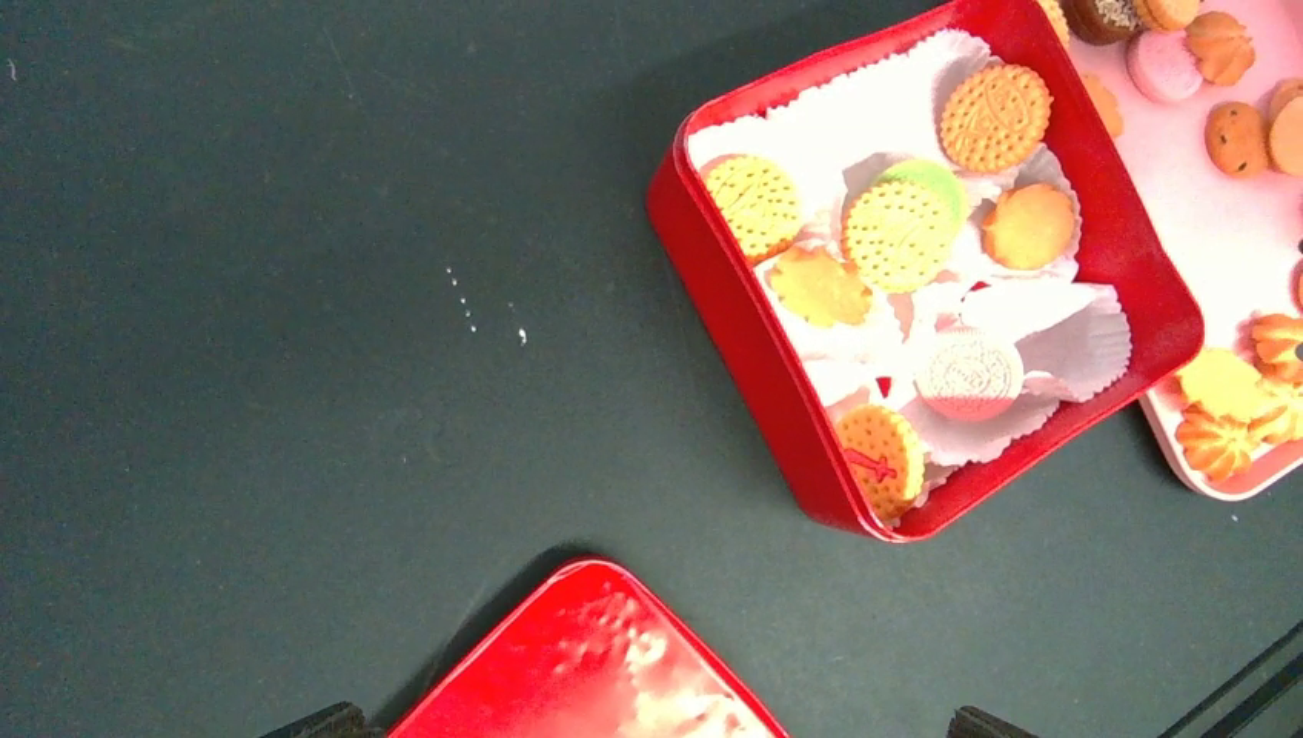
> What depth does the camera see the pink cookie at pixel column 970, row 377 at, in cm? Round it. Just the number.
30
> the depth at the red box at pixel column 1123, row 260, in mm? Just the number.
302
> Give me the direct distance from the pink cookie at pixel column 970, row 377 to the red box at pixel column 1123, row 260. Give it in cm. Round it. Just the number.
9
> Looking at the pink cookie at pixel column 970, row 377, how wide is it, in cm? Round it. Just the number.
4
